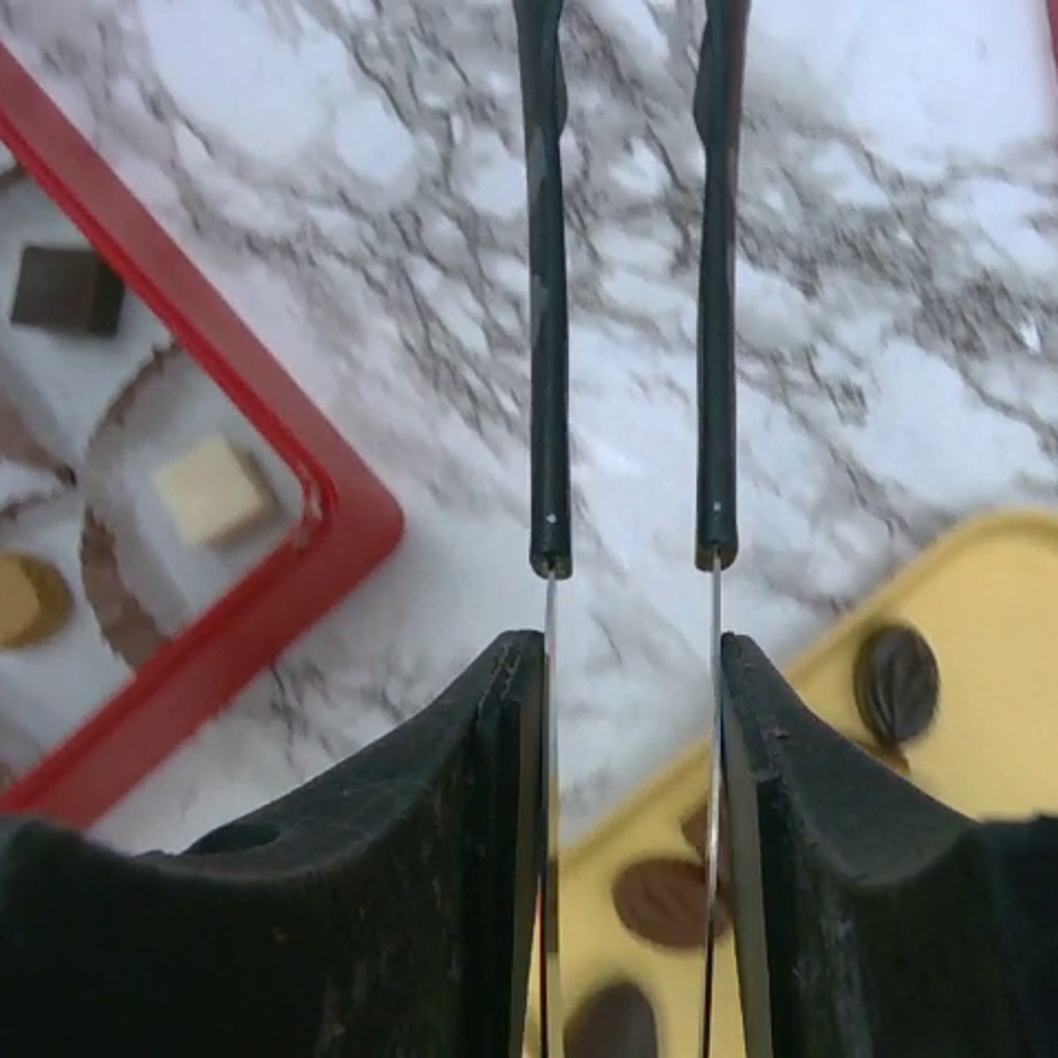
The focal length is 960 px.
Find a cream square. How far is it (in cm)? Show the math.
Position in the image: (210, 486)
Opposite edges: (188, 449), (236, 534)
Apparent size = sqrt((236 - 188)^2 + (534 - 449)^2) = 98 px
Actual size: about 2.9 cm
Distance from the camera = focal length * actual size / apparent size = 960 * 2.9 / 98 = 28.4 cm
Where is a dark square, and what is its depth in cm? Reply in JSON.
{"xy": [67, 298], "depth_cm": 28.6}
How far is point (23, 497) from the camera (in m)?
0.286
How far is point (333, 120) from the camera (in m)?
0.309
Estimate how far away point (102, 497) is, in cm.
28.4
